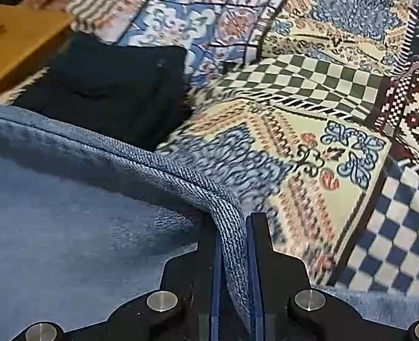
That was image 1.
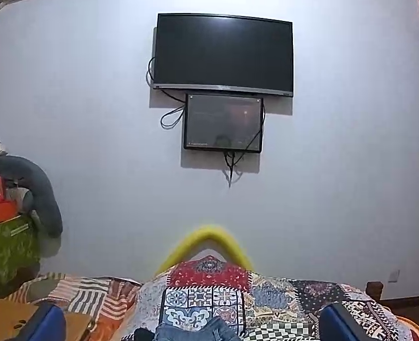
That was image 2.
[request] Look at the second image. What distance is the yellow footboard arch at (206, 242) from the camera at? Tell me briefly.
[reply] It's about 1.635 m away.
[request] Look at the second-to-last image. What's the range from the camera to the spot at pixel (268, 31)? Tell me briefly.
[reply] The depth is 0.452 m.
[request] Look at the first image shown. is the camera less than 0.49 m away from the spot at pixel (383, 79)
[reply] Yes.
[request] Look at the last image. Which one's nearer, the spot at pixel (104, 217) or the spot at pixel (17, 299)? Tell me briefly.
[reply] The spot at pixel (17, 299) is in front.
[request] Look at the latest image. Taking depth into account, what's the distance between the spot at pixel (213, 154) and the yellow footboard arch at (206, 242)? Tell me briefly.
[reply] 0.476 m
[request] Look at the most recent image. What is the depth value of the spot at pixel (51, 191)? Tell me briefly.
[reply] 1.524 m from the camera.
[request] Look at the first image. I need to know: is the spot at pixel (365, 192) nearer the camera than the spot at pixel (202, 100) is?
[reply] Yes.
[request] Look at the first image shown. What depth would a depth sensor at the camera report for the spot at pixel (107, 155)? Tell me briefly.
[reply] Depth: 0.166 m.
